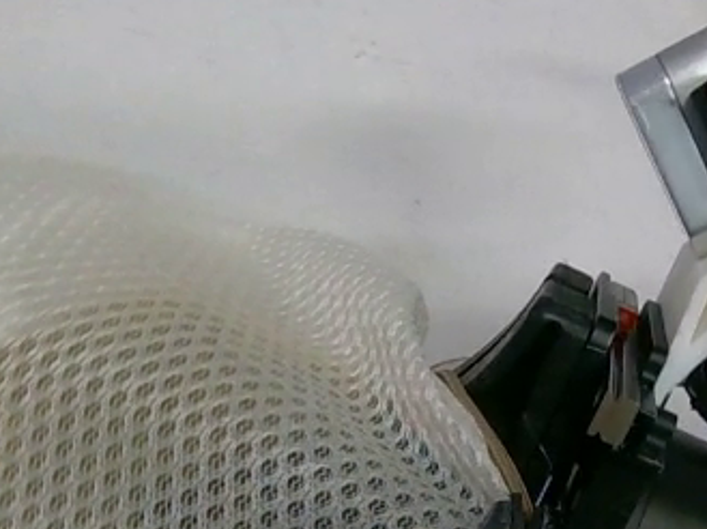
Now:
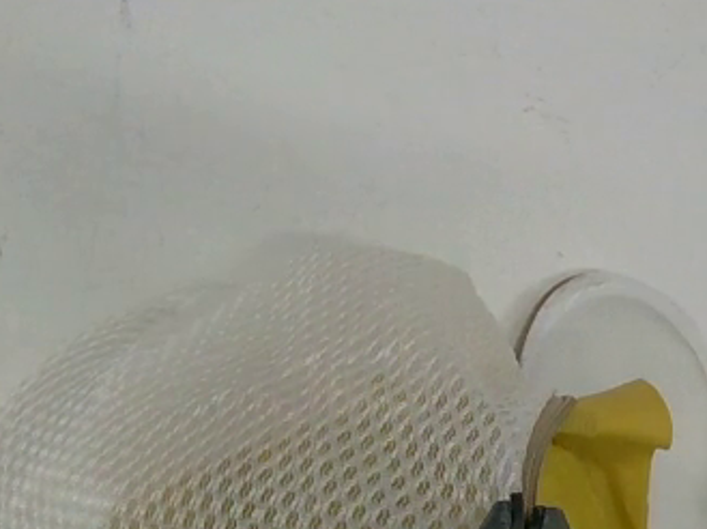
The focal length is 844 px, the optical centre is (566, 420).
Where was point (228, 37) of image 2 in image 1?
[8, 14]
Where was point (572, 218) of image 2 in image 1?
[426, 162]
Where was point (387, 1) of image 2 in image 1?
out of view
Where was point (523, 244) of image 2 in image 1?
[376, 196]
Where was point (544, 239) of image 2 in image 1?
[399, 188]
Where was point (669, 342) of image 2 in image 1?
hidden
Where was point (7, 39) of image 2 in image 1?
out of view
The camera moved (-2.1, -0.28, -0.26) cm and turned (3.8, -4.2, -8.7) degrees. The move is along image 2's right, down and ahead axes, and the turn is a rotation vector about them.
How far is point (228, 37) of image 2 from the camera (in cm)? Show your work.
Same point in image 1: (8, 14)
Lens distortion: too large to triangulate
Depth ~ 29.5 cm
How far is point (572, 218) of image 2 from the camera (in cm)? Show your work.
Same point in image 1: (426, 162)
Lens distortion: small
Corrected for the turn = (426, 162) rotated by (-3.8, 4.2, 8.7) degrees = (526, 211)
Shift in x = 526 - 572 = -46 px
Pixels from centre = 526 - 566 = -40 px
Depth = (focal length * move right - pixels from centre * move ahead) / shift = (844 * (-2.1) - (-40) * (-0.26)) / (-46) = (-1772.4 - 10.4) / (-46) = -1782.8 / (-46) = 38.8 cm
